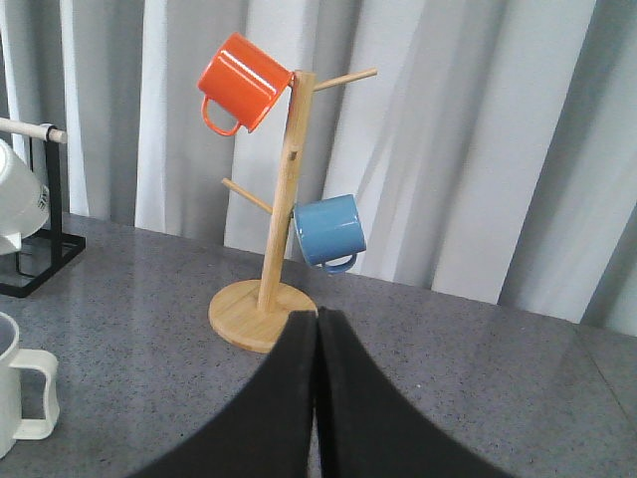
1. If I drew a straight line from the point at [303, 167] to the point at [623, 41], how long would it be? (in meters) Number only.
0.408
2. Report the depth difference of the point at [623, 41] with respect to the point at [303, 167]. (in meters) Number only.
-0.139
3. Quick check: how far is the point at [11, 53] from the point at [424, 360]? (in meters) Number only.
0.661
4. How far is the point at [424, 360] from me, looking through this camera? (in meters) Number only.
0.559
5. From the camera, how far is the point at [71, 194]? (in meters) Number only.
0.718
